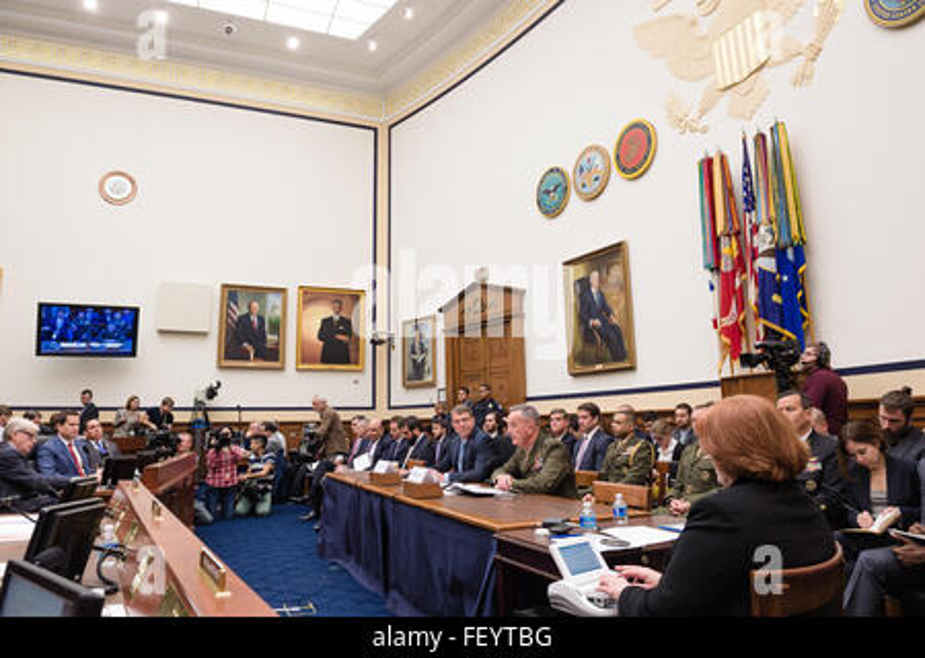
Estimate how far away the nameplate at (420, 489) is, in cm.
425.8
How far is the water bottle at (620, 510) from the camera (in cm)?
322.1
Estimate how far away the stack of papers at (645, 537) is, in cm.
275.2
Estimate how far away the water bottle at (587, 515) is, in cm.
294.1
